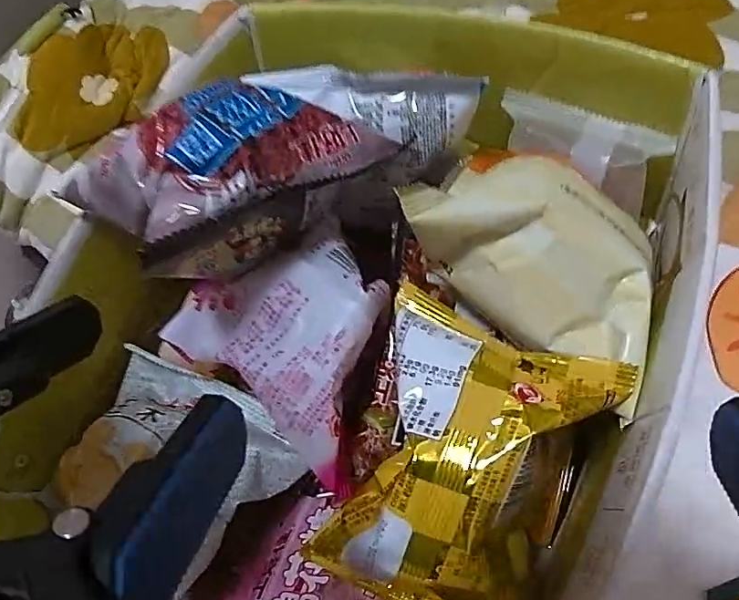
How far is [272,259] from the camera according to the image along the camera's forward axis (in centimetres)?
20.5

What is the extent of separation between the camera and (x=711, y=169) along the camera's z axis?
16.2 centimetres

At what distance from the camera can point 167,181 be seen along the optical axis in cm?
18.1

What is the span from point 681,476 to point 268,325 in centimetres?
19.8

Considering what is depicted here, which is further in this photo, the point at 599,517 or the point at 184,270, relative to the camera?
the point at 184,270

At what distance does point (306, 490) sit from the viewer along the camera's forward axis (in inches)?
9.09

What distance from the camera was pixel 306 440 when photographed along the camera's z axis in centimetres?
19.3

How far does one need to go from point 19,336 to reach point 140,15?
0.89 m

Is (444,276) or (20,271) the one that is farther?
(20,271)

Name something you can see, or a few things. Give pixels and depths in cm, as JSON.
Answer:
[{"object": "purple-and-red bag", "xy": [261, 161], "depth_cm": 18.5}, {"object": "green-lined white box", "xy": [662, 352], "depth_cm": 16.0}, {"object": "gold bag", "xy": [472, 462], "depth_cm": 15.4}]

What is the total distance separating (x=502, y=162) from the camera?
0.19 m

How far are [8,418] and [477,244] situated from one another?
0.745ft

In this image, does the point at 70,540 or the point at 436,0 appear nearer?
the point at 70,540

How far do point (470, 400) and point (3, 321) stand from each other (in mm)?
1200

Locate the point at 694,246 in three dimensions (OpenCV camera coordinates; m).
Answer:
(0.106, -0.016, 0.160)

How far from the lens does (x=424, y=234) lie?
186 mm

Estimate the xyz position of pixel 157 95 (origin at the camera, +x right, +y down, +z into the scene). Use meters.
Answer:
(-0.339, -0.301, 0.778)

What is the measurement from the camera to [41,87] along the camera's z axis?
0.73m
